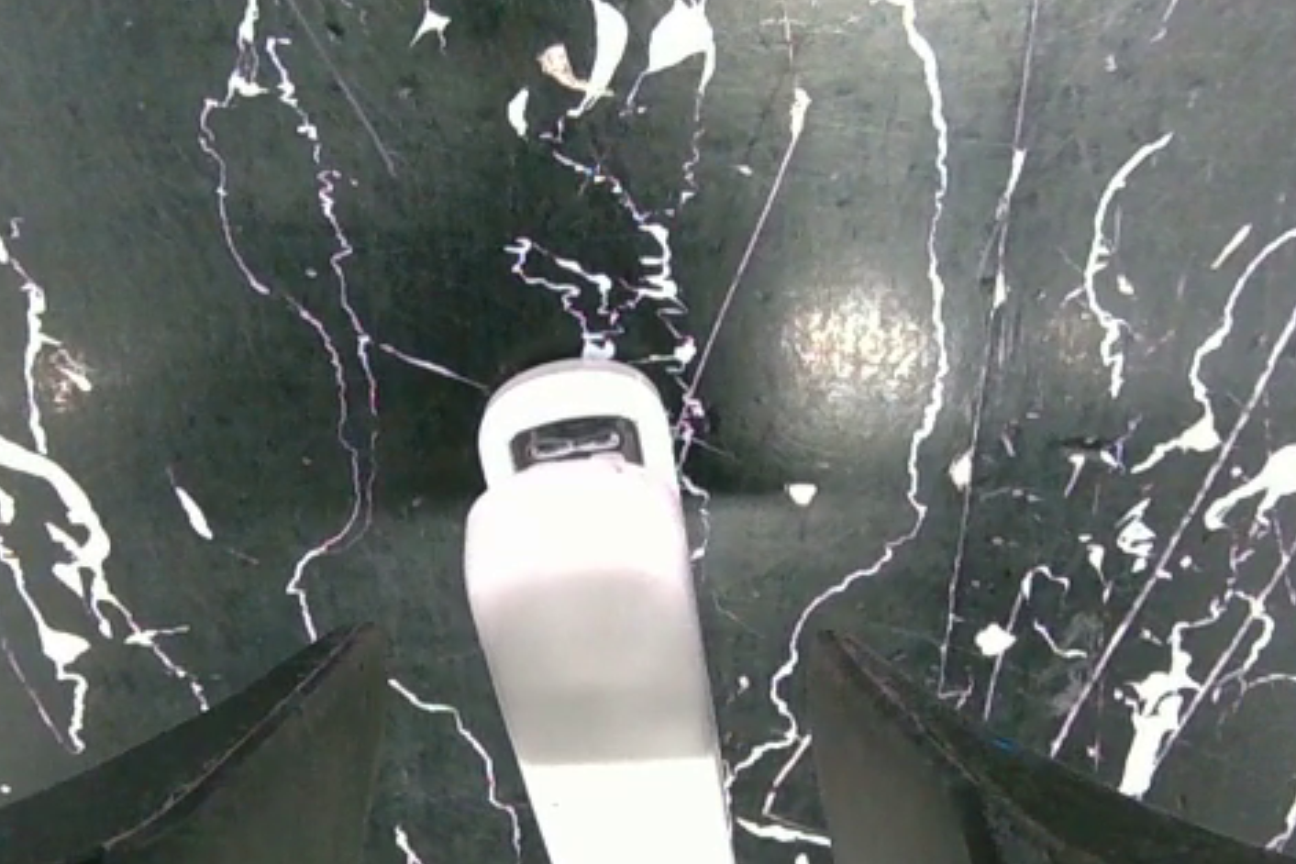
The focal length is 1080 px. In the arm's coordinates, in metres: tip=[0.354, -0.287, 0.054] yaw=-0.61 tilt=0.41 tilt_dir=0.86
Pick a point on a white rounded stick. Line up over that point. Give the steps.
White rounded stick: at (576, 559)
Going straight down, the gripper lands at: (593, 657)
Gap right in the picture ≈ -0.003 m
Gap up in the picture ≈ 0.021 m
Picture right, in the arm's axes = (cos(yaw), sin(yaw)) = (cos(-0.61), sin(-0.61)) = (0.820, -0.573)
Picture up, in the arm's axes = (-sin(yaw), cos(yaw)) = (0.573, 0.820)
Move = gap right × picture right + gap up × picture up = -0.003 × (0.820, -0.573) + 0.021 × (0.573, 0.820) = (0.010, 0.019) m
Goal = tip + move = (0.354, -0.287) + (0.010, 0.019) = (0.364, -0.268) m
Distance to move = √(0.010² + 0.019²) = 0.021 m
Lined up to begin with (within 0.02 m)? 0.021 ≥ 0.02, so no
